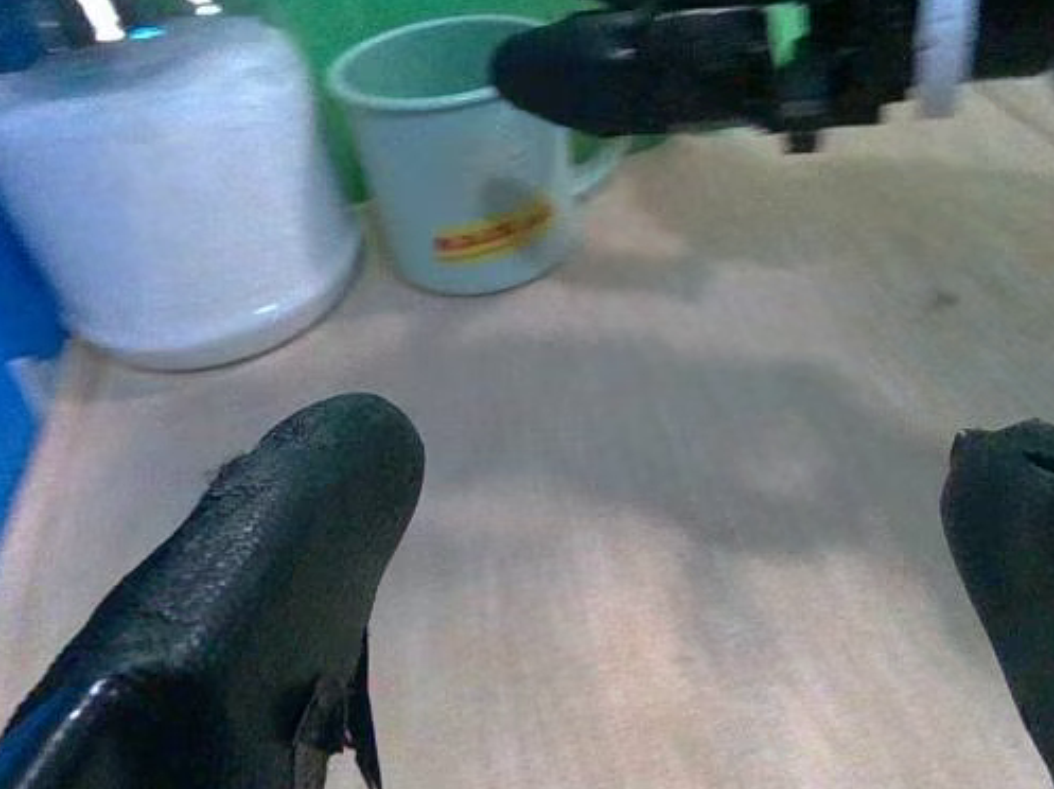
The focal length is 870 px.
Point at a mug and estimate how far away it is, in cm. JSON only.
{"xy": [478, 185], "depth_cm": 29.6}
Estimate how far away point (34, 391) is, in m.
0.292
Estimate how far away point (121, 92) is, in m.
0.252
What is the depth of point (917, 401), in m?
0.269
